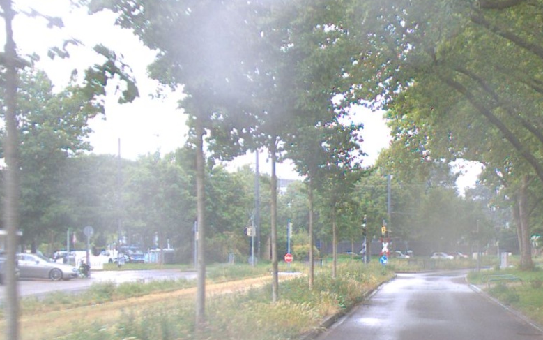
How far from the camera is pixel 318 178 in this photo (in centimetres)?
3028

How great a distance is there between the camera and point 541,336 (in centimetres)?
1988

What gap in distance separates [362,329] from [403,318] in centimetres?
377

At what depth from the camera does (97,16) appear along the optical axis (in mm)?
14656

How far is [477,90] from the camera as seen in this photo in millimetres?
44934

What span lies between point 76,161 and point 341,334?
177 ft

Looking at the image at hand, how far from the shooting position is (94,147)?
6845 centimetres

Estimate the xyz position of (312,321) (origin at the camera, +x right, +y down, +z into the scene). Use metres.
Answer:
(0.71, 2.50, 19.59)

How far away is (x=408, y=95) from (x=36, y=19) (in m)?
33.8

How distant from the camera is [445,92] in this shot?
40.9 m

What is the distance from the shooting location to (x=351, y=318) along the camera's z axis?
24.7 meters

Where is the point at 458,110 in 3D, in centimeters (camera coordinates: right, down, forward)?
(687, -210, 4128)

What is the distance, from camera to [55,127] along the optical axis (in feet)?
233

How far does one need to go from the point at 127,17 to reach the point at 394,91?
77.2ft

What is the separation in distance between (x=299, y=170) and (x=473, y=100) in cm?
653

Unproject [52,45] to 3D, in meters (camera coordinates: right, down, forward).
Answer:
(-1.60, -0.86, 8.73)

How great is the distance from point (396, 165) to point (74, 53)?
199 ft

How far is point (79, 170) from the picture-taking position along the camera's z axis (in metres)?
70.5
